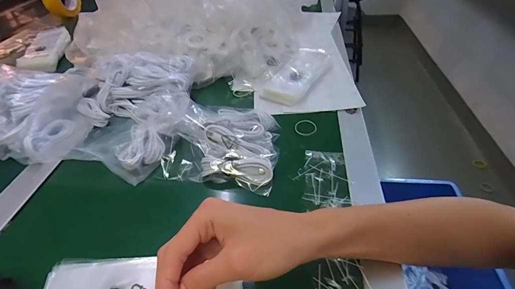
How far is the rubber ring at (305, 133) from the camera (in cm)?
48.1
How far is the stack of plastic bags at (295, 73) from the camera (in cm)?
59.0
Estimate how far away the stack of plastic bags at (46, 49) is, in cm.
72.0
